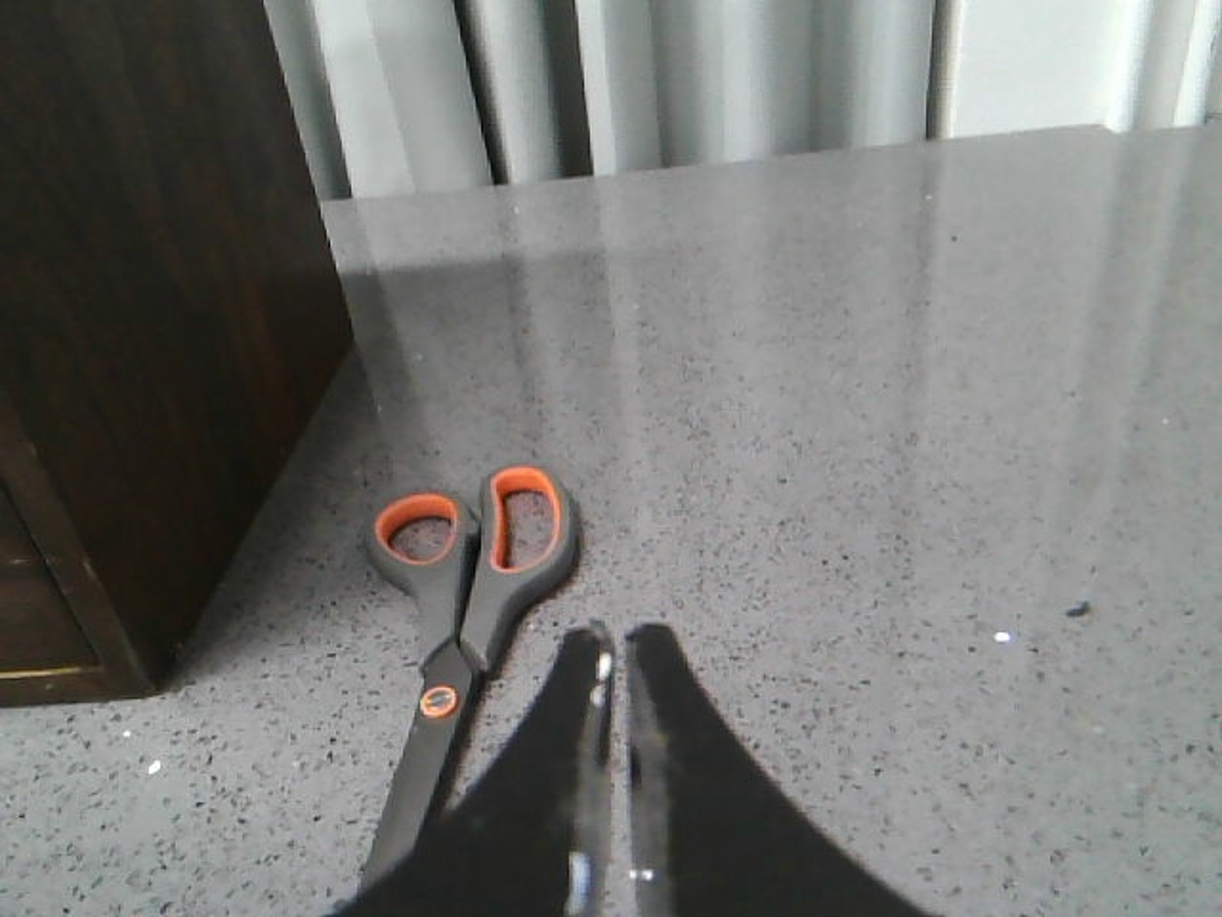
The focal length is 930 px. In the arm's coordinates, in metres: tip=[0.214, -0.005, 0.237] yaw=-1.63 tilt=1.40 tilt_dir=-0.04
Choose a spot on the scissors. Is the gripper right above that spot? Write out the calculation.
Scissors: at (468, 575)
Going straight down, the gripper lands: below the picture
Error right in the picture ~ -0.063 m
Error up in the picture ~ 0.171 m
Picture right, in the arm's axes = (cos(yaw), sin(yaw)) = (cos(-1.63), sin(-1.63)) = (-0.059, -0.998)
Picture up, in the arm's axes = (-sin(yaw), cos(yaw)) = (0.998, -0.059)
Move = error right * picture right + error up * picture up = -0.063 * (-0.059, -0.998) + 0.171 * (0.998, -0.059) = (0.174, 0.053) m
Goal = tip + move = (0.214, -0.005) + (0.174, 0.053) = (0.388, 0.048) m
Distance to move = sqrt(0.174**2 + 0.053**2) = 0.182 m
Lined up (within 0.02 m)? 0.182 >= 0.02, so no
